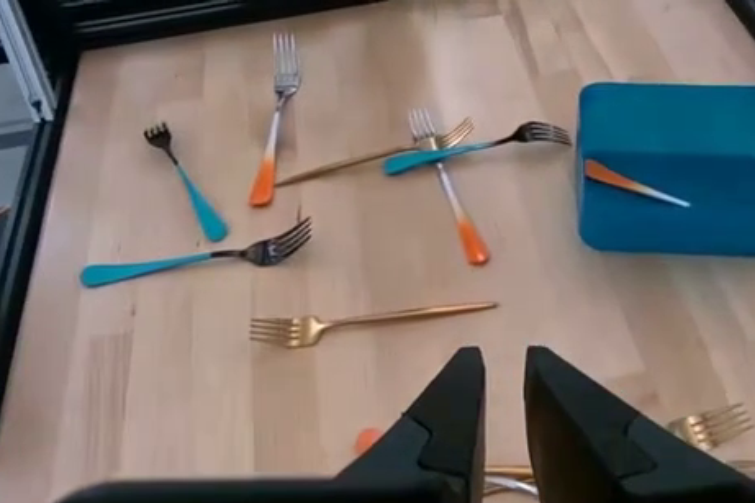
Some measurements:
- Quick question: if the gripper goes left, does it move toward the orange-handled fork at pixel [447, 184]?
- yes
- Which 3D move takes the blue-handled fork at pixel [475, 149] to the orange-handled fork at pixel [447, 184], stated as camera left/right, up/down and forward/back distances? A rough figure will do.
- 3 cm left, 3 cm down, 1 cm back
